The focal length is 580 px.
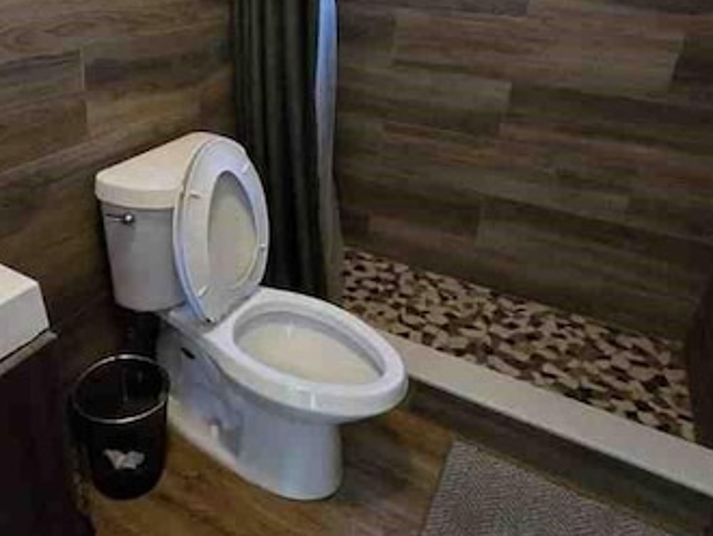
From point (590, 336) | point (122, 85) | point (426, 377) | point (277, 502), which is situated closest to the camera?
point (122, 85)

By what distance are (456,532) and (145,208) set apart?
1.10 meters

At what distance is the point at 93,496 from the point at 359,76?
1.72 m

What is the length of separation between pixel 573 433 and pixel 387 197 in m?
1.10

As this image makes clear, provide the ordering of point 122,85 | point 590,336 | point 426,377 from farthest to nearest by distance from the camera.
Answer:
point 590,336, point 426,377, point 122,85

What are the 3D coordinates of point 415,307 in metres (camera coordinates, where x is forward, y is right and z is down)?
(2.34, 0.20, 0.14)

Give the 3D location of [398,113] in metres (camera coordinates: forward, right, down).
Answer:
(2.29, 0.15, -0.61)

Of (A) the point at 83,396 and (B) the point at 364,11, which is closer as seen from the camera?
(A) the point at 83,396

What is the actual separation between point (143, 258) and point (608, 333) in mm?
1744

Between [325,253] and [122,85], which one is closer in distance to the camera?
[122,85]

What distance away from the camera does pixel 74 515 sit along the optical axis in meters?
0.89

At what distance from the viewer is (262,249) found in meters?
1.57

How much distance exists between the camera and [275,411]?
1.36 m

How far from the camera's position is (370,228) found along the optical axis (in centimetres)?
256

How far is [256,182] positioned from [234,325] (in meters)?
0.38

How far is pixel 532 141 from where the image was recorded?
85.5 inches

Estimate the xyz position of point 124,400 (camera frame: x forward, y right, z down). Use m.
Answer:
(1.50, -0.63, 0.36)

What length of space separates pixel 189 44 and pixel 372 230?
1279mm

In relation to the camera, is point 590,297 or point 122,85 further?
point 590,297

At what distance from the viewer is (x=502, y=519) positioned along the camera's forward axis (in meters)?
1.64

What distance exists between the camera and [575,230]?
7.43 ft

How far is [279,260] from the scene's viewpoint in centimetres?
199

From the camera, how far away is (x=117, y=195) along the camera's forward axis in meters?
1.24
